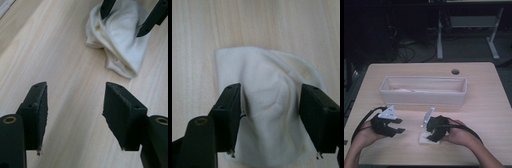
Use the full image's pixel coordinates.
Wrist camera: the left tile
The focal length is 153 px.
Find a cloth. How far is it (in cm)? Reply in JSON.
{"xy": [120, 38], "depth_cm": 17.5}
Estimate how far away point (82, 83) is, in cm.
18.1
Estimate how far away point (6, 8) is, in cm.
22.0
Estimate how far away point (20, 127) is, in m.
0.064
